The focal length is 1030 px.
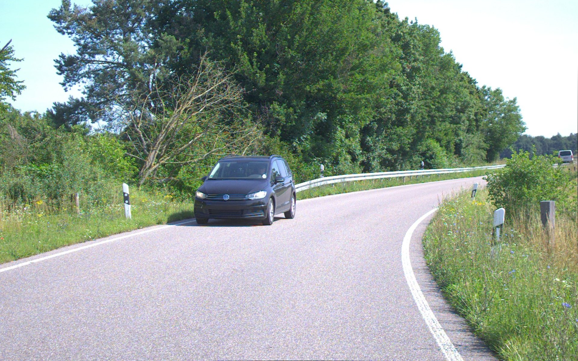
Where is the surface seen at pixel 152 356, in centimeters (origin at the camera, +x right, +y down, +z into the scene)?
(-104, 137, 793)

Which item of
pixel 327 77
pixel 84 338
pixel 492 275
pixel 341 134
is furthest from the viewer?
pixel 341 134

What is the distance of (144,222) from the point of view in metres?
22.4

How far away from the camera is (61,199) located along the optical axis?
78.6 ft

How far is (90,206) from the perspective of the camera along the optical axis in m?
25.0

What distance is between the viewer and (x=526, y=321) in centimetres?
803

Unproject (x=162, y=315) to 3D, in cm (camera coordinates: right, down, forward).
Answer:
(-120, 132, 987)

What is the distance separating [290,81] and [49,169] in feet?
55.1

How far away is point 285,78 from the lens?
47.2 metres

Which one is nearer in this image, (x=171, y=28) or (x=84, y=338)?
(x=84, y=338)

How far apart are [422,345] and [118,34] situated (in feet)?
136

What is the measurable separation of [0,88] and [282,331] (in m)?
21.4

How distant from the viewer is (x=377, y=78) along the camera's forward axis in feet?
164

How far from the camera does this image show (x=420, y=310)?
1056cm

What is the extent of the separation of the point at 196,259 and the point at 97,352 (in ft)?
24.6

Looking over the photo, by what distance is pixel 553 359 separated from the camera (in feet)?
20.8

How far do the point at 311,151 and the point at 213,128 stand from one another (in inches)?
306

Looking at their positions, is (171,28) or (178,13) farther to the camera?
(178,13)

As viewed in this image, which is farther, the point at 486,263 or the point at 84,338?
the point at 486,263

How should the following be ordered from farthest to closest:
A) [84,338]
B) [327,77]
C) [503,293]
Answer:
[327,77]
[503,293]
[84,338]

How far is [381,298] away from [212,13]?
39.3 m

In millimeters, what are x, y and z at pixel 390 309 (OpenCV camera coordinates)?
(1061, 1348, 10523)

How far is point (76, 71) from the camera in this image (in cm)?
4931
